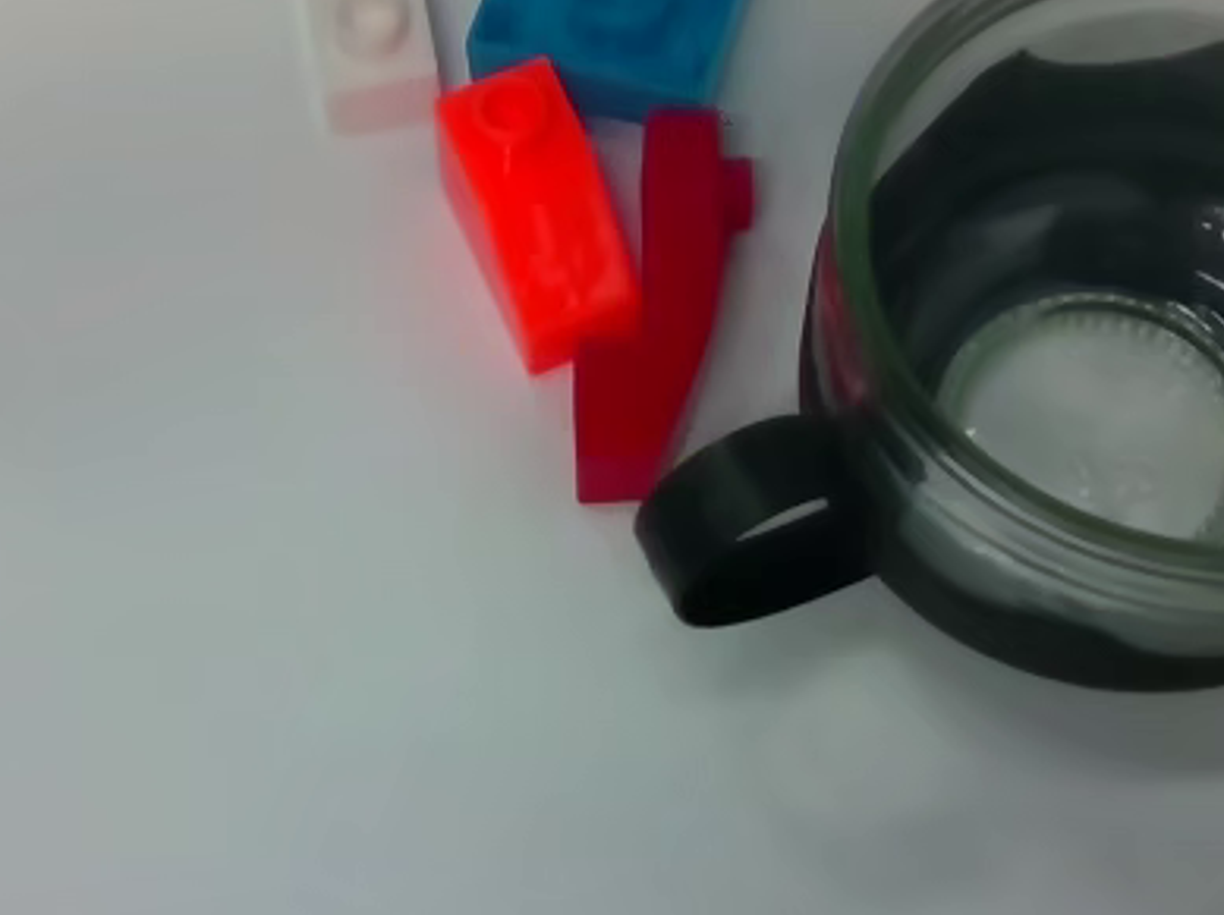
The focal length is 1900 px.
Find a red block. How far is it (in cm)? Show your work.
Position in the image: (517, 165)
Edge pixels: (480, 82), (593, 338)
Size in pixels = √((593 − 480)² + (338 − 82)²) = 280 px
Physical size ≈ 3.7 cm
Depth = focal length × physical size / size in pixels = 1900 × 3.7 / 280 = 25.1 cm
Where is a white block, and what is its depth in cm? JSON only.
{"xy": [372, 48], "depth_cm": 25.6}
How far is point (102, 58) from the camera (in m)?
0.265
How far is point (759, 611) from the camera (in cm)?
22.6
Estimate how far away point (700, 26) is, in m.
0.249
